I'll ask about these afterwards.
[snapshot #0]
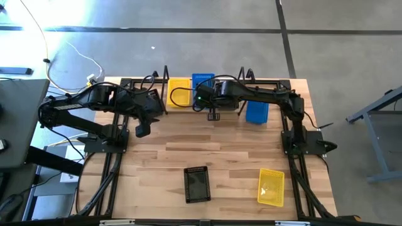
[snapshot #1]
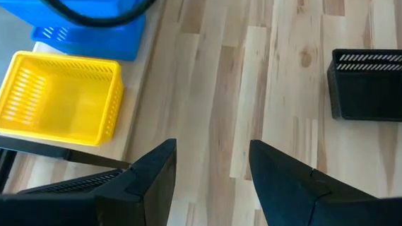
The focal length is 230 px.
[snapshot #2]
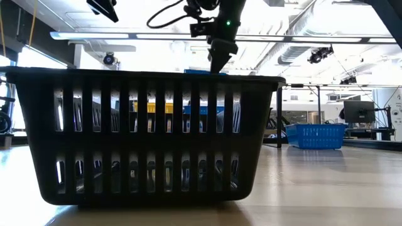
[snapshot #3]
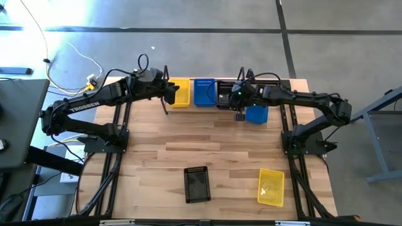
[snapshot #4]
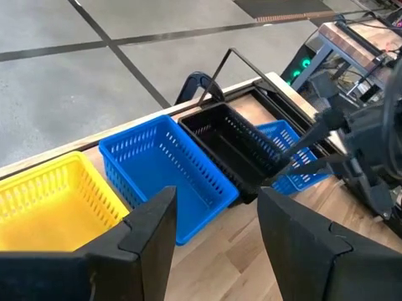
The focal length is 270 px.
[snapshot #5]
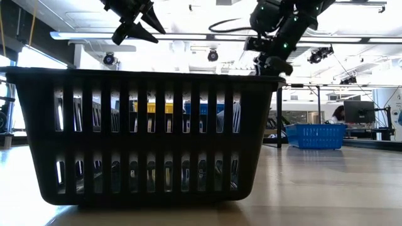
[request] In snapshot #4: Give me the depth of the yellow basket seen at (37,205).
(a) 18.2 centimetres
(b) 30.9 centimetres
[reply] b
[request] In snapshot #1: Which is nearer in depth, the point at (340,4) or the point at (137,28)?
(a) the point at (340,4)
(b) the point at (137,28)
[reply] b
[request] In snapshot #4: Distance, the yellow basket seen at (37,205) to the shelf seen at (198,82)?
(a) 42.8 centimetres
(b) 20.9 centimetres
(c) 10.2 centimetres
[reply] a
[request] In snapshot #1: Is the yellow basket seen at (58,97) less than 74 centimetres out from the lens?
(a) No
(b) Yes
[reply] b
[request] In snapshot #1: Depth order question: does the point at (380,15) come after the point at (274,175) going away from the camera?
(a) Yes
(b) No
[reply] a
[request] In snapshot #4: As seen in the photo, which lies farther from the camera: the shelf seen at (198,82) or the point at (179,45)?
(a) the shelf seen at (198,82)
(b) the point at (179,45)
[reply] b
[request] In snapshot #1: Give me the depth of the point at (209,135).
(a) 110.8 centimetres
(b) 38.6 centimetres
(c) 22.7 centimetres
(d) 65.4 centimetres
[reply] b
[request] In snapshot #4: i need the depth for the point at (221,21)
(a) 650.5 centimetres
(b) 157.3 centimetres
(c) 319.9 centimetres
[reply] c
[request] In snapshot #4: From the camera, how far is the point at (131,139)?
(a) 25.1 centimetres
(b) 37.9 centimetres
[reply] b
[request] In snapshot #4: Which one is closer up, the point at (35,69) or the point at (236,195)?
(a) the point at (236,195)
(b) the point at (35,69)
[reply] a
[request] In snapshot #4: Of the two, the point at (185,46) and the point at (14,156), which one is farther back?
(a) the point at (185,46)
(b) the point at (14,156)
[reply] a
